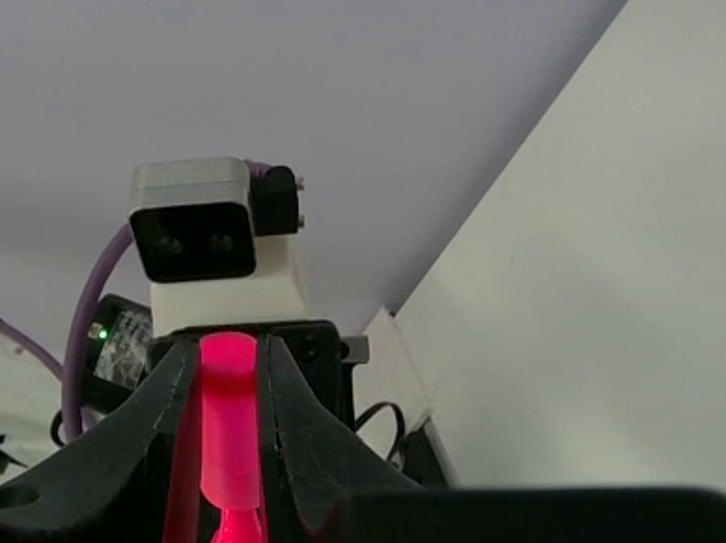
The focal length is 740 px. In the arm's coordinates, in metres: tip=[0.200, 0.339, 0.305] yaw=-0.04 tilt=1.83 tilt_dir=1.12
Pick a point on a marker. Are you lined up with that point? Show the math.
Marker: at (230, 473)
Going straight down, the gripper lands at: (237, 358)
Error right in the picture ≈ -0.023 m
Error up in the picture ≈ -0.002 m
Picture right, in the arm's axes = (cos(yaw), sin(yaw)) = (cos(-0.04), sin(-0.04)) = (0.999, -0.040)
Picture up, in the arm's axes = (-sin(yaw), cos(yaw)) = (0.040, 0.999)
Move = error right × picture right + error up × picture up = -0.023 × (0.999, -0.040) + (-0.002) × (0.040, 0.999) = (-0.023, -0.001) m
Goal = tip + move = (0.200, 0.339) + (-0.023, -0.001) = (0.177, 0.338) m
Distance to move = √((-0.023)² + (-0.001)²) = 0.023 m
Lined up (within 0.02 m)? 0.023 ≥ 0.02, so no
